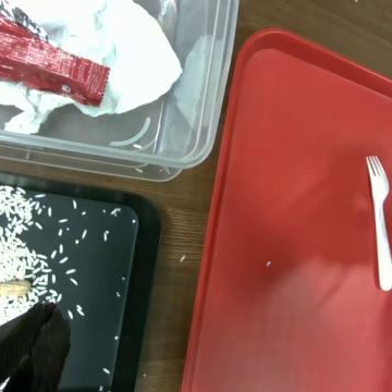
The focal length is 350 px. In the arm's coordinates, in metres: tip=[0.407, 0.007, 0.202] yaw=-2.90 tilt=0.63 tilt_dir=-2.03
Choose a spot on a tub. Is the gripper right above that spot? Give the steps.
Tub: pixel (204, 98)
Spot straight below the gripper: (126, 240)
Error right in the image: about 0.032 m
Error up in the image: about 0.093 m
Image right, in the arm's axes = (cos(yaw), sin(yaw)) = (cos(-2.90), sin(-2.90)) = (-0.971, -0.239)
Image up, in the arm's axes = (-sin(yaw), cos(yaw)) = (0.239, -0.971)
Move = error right * image right + error up * image up = 0.032 * (-0.971, -0.239) + 0.093 * (0.239, -0.971) = (-0.009, -0.098) m
Goal = tip + move = (0.407, 0.007) + (-0.009, -0.098) = (0.398, -0.091) m
Distance to move = sqrt((-0.009)^2 + (-0.098)^2) = 0.098 m
Lined up (within 0.02 m)? 0.098 >= 0.02, so no
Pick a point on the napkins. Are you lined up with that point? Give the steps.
Napkins: pixel (133, 55)
Spot straight below the gripper: (126, 240)
Error right in the image: about 0.001 m
Error up in the image: about 0.143 m
Image right, in the arm's axes = (cos(yaw), sin(yaw)) = (cos(-2.90), sin(-2.90)) = (-0.971, -0.239)
Image up, in the arm's axes = (-sin(yaw), cos(yaw)) = (0.239, -0.971)
Move = error right * image right + error up * image up = 0.001 * (-0.971, -0.239) + 0.143 * (0.239, -0.971) = (0.033, -0.139) m
Goal = tip + move = (0.407, 0.007) + (0.033, -0.139) = (0.440, -0.132) m
Distance to move = sqrt(0.033^2 + (-0.139)^2) = 0.143 m
Lined up (within 0.02 m)? 0.143 >= 0.02, so no
